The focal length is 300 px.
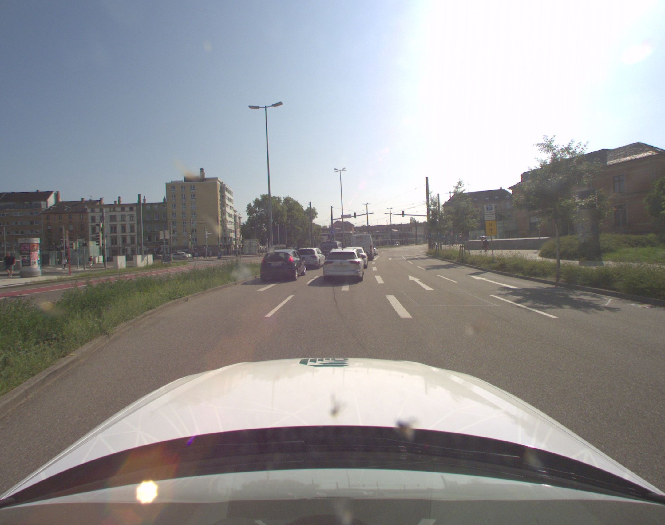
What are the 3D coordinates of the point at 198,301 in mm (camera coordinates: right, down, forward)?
(-3908, 1097, 8537)

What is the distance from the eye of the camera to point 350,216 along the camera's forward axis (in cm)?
4349

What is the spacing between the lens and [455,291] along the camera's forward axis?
9.96 m

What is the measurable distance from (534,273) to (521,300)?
231 inches

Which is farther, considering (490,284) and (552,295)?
(490,284)

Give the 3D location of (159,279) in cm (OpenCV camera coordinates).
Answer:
(-576, 55, 970)

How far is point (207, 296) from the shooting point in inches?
372

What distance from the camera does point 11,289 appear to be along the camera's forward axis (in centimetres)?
1424

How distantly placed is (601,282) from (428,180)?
1380 inches

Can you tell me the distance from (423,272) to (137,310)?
46.1 ft

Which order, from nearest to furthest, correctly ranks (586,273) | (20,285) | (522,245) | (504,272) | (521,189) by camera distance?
(586,273) < (521,189) < (504,272) < (20,285) < (522,245)

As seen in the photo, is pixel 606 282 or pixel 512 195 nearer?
pixel 606 282

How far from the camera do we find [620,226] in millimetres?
42721

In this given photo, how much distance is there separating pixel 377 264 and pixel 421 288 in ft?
42.2

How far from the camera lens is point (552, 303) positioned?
766 cm

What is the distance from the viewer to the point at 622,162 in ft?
135

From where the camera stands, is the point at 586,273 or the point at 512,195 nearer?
the point at 586,273

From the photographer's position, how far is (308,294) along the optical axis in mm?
9697

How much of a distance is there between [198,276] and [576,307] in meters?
10.9

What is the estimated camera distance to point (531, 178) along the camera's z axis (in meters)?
11.6

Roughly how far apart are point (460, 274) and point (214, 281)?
460 inches

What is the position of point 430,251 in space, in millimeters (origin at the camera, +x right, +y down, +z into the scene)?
(12288, -1482, 38171)

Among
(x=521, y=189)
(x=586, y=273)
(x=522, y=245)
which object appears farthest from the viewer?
(x=522, y=245)
